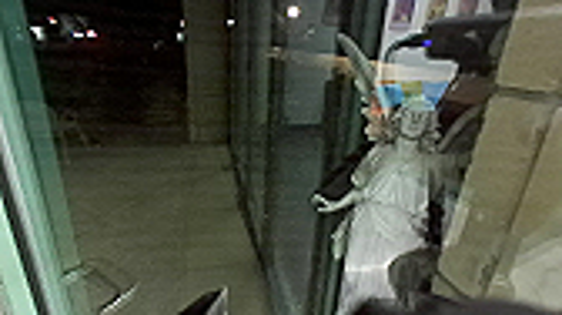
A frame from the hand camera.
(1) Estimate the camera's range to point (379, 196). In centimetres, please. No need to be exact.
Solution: 95
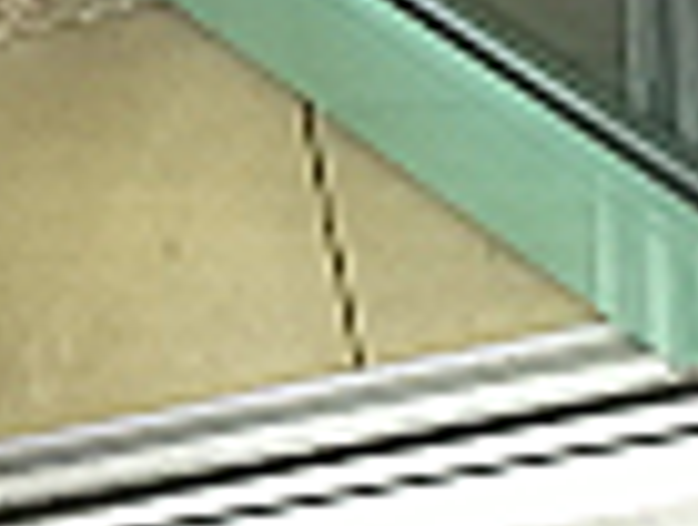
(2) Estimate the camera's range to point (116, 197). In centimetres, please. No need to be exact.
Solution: 106
